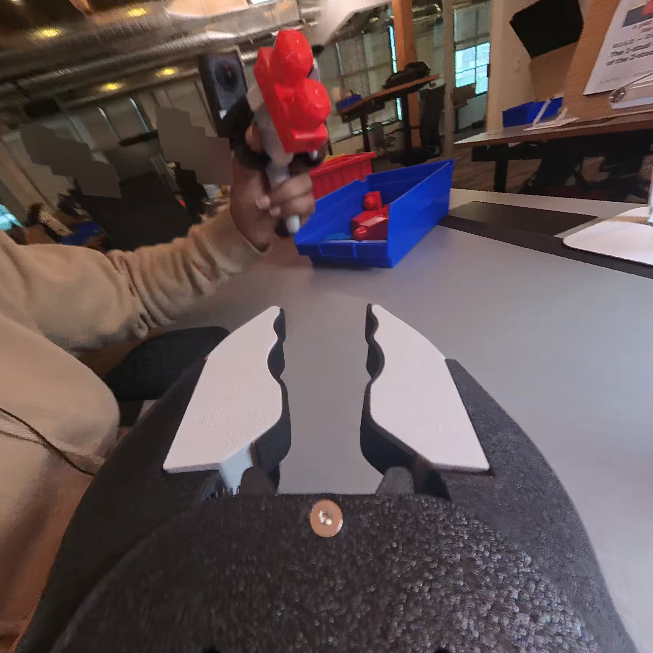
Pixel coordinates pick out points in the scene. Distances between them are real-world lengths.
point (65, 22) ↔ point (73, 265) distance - 5644 mm
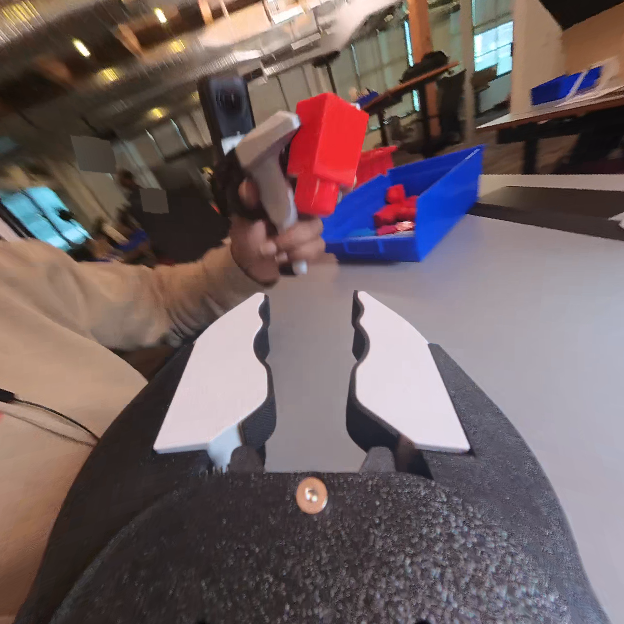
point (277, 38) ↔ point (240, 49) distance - 732 mm
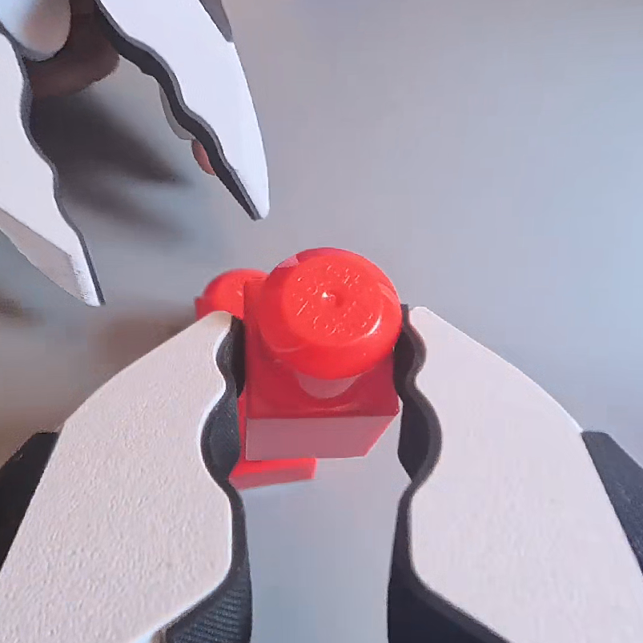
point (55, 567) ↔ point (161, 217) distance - 200 mm
